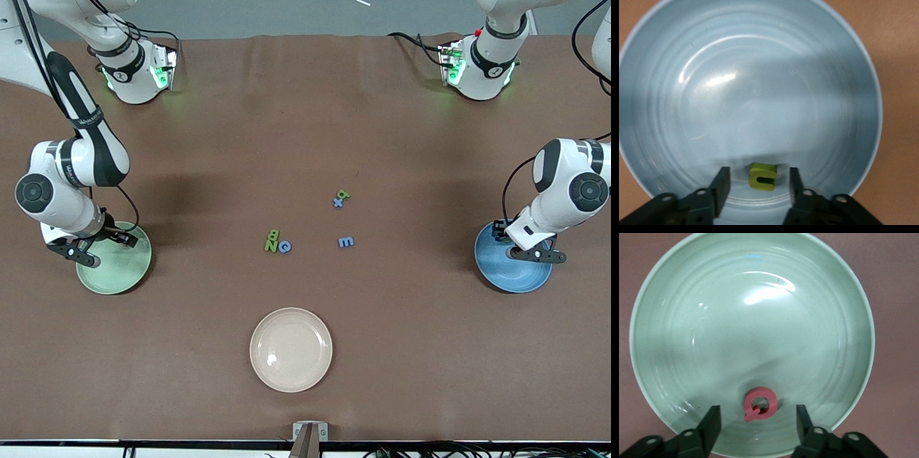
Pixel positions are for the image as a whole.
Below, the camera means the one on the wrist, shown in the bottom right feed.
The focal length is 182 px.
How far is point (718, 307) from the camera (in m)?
0.160
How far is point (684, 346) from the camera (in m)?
0.165
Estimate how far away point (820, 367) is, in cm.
17.2
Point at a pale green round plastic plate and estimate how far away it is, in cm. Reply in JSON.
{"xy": [689, 327], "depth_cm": 16.2}
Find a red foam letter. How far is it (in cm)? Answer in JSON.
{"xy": [760, 404], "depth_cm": 17.9}
